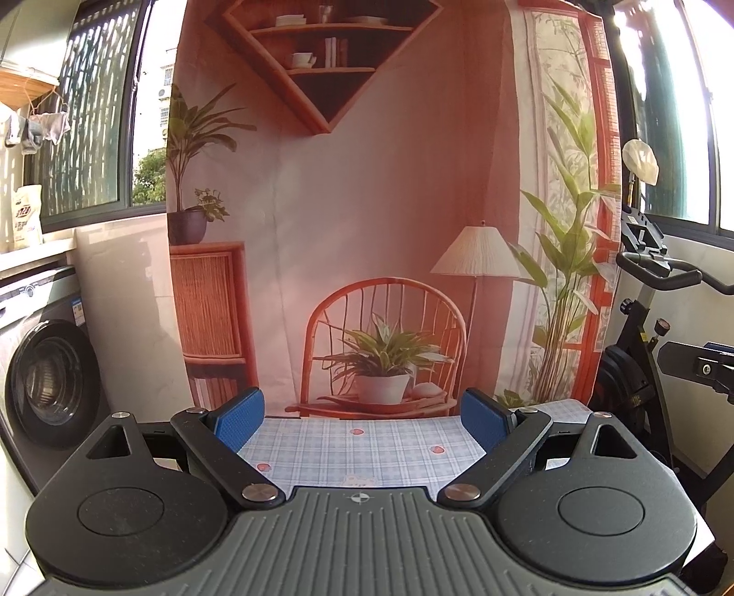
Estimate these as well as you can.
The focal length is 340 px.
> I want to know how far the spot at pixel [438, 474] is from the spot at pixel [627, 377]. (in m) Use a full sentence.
The 3D distance between the spot at pixel [438, 474] and the spot at pixel [627, 377] comes to 0.777 m.
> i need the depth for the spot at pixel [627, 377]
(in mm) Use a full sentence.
Relative to the camera, the spot at pixel [627, 377] sits at a depth of 856 mm.
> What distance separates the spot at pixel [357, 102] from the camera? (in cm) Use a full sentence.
The distance from the camera to the spot at pixel [357, 102] is 66.9 cm.
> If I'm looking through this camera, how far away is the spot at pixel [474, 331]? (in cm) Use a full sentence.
Relative to the camera, the spot at pixel [474, 331] sits at a depth of 85.2 cm.
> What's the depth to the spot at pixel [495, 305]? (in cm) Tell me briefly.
The spot at pixel [495, 305] sits 83.2 cm from the camera.
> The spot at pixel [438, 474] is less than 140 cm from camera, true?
yes
